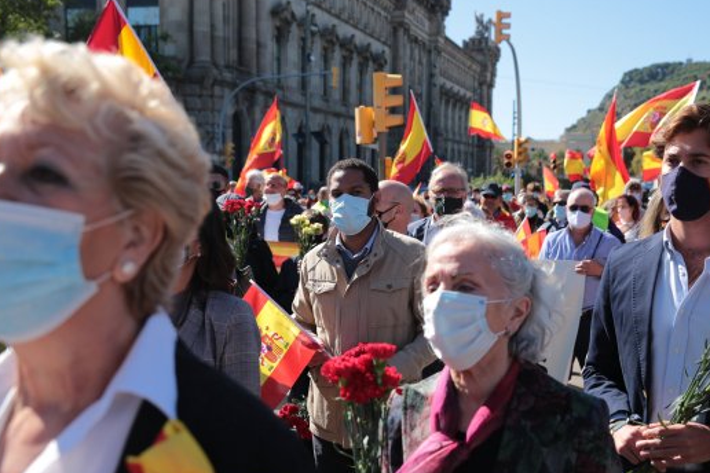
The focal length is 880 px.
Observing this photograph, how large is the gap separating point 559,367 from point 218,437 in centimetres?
380

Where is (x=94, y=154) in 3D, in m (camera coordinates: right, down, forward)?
(-0.49, -0.15, 1.66)

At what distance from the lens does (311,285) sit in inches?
185

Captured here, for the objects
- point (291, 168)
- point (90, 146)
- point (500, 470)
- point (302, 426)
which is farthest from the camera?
point (291, 168)

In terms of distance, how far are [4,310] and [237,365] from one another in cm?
201

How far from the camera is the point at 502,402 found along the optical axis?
2.64 meters

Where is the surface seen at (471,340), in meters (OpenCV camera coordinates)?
(0.36, 0.32, 2.74)

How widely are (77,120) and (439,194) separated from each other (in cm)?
628

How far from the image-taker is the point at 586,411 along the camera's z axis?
2.57 meters

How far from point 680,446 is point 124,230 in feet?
6.96

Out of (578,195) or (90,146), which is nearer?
(90,146)

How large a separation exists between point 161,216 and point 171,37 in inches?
1624

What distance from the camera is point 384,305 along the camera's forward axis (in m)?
4.49

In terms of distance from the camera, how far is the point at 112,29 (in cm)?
642

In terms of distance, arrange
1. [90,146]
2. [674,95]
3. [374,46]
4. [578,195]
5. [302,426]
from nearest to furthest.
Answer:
[90,146]
[302,426]
[578,195]
[674,95]
[374,46]

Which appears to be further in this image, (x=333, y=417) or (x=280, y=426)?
(x=333, y=417)

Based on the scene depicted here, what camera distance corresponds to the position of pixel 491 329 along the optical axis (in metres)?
2.77

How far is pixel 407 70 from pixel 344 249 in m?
75.1

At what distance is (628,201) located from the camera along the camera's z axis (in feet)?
36.9

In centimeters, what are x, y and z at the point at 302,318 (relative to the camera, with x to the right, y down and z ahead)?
(-29, 45, 486)

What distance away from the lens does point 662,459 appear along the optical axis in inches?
118

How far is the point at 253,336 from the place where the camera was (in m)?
3.65

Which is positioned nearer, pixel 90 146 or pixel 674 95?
pixel 90 146
